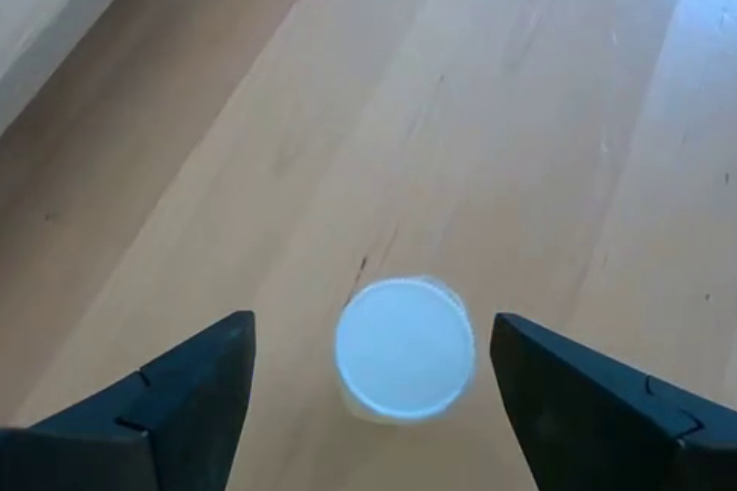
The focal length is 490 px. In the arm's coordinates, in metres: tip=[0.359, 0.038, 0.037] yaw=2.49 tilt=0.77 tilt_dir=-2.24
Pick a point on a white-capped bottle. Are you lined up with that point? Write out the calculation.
White-capped bottle: at (404, 350)
Spot straight below the gripper: (374, 341)
Gap right in the picture ~ 0.003 m
Gap up in the picture ~ -0.006 m
Picture right, in the arm's axes = (cos(yaw), sin(yaw)) = (cos(2.49), sin(2.49)) = (-0.795, 0.606)
Picture up, in the arm's axes = (-sin(yaw), cos(yaw)) = (-0.606, -0.795)
Move = gap right * picture right + gap up * picture up = 0.003 * (-0.795, 0.606) + (-0.006) * (-0.606, -0.795) = (0.001, 0.007) m
Goal = tip + move = (0.359, 0.038) + (0.001, 0.007) = (0.360, 0.045) m
Distance to move = sqrt(0.001**2 + 0.007**2) = 0.007 m
Lined up (within 0.02 m)? 0.007 < 0.02, so yes
